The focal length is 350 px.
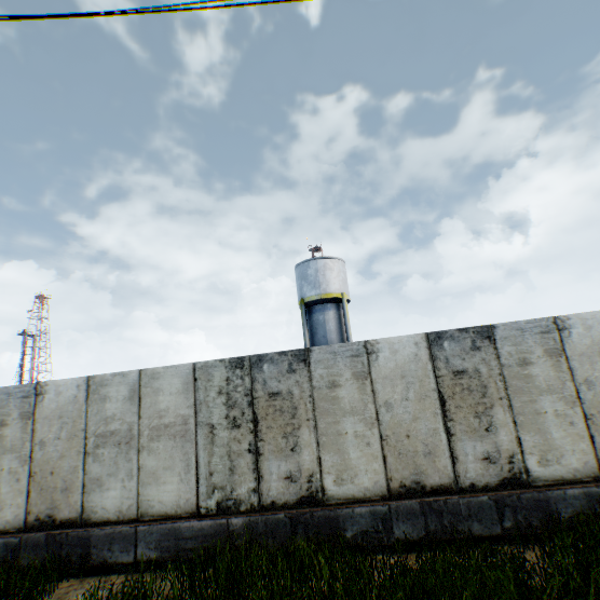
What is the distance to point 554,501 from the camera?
5782mm

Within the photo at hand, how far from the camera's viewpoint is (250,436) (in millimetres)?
6930

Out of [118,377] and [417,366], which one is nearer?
[417,366]

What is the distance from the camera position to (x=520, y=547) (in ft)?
18.4

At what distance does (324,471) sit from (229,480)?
1.88m

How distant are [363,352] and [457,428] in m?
2.23

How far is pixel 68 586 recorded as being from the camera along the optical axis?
6.46 metres

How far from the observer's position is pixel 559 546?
4.84m

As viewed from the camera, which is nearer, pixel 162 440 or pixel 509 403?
pixel 509 403

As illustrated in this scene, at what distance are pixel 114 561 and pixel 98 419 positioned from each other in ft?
8.83

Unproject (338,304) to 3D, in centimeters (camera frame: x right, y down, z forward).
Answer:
(293, 43, 2595)

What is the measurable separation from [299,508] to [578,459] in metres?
5.11

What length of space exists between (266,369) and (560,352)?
5.75 meters

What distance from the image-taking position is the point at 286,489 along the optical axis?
21.6 feet

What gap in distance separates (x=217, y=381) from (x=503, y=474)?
5716mm

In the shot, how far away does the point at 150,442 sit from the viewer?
7.23 m

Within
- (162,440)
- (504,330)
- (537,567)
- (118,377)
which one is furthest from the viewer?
(118,377)

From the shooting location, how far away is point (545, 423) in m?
6.12

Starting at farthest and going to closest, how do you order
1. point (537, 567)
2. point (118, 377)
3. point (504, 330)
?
point (118, 377)
point (504, 330)
point (537, 567)

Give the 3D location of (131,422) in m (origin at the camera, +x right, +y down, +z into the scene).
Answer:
(-3.53, 2.59, 7.40)

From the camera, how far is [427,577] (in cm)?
468

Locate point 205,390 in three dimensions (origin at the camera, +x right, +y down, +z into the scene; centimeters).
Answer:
(-196, 190, 731)

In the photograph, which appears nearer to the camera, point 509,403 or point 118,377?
point 509,403
